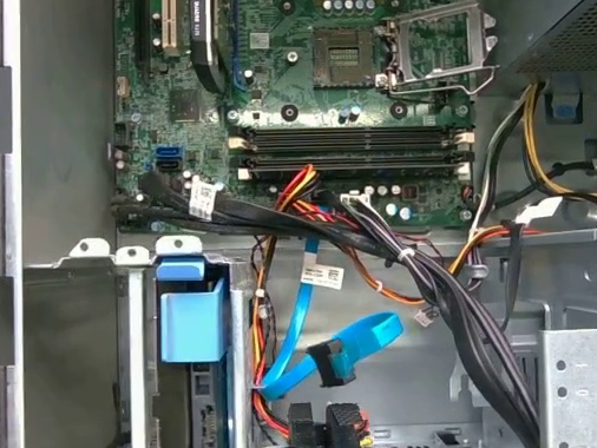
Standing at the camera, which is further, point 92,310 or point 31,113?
point 92,310

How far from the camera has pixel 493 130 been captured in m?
0.335

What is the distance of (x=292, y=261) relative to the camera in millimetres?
329

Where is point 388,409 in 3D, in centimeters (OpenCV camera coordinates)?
(6.4, 13.1, 32.6)

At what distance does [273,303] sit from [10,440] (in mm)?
188

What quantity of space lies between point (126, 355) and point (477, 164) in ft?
0.917

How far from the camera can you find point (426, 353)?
1.082ft

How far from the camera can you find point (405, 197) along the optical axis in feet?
1.031

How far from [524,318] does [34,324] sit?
0.941ft

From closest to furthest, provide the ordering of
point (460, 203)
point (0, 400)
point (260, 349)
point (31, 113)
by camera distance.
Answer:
point (0, 400) → point (31, 113) → point (260, 349) → point (460, 203)

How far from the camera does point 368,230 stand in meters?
0.262

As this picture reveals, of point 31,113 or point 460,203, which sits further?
point 460,203

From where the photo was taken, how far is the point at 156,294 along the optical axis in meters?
0.180

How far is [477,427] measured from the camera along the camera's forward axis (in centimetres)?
32.3

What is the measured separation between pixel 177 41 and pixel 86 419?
0.243 meters

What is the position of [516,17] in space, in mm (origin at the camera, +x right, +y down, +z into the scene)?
(127, -120, 278)

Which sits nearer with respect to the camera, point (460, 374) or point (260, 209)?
point (260, 209)

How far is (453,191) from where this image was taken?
0.323 metres

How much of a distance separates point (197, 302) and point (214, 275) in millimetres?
16

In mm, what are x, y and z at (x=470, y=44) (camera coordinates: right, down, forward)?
(112, -117, 310)

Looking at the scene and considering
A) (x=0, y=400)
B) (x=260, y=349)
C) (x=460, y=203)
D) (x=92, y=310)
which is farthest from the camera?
(x=460, y=203)

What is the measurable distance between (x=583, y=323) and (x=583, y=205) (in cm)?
15.3

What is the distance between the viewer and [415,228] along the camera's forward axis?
0.323 meters
